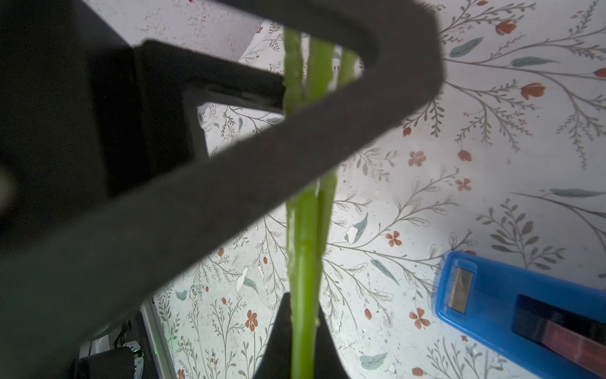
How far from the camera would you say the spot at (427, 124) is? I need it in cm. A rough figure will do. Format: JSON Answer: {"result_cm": 22}
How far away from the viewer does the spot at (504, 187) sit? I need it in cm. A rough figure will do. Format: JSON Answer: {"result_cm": 18}
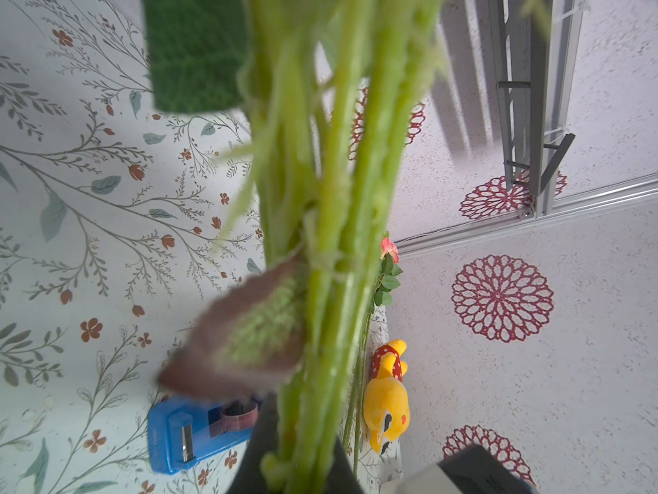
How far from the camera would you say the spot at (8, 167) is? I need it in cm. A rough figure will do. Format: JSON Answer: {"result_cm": 18}
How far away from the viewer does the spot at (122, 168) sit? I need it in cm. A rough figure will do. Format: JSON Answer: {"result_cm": 25}
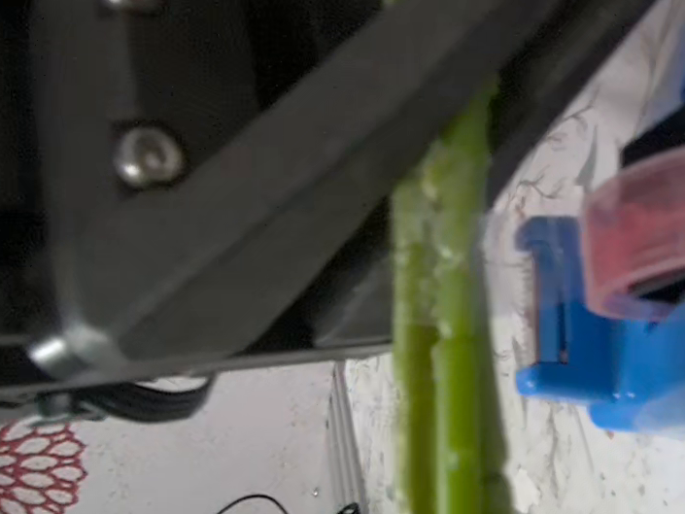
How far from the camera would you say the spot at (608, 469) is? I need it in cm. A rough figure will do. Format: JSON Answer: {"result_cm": 17}
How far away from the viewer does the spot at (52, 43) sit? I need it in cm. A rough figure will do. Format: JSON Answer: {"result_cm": 9}
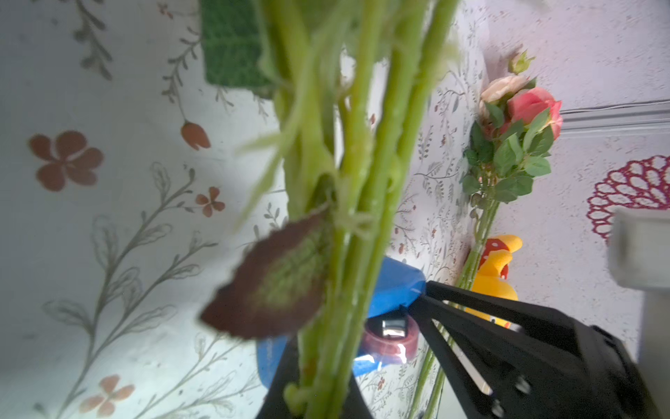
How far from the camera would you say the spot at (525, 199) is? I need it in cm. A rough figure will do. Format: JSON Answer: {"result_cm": 58}
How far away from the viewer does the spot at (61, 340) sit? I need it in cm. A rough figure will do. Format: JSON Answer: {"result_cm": 7}
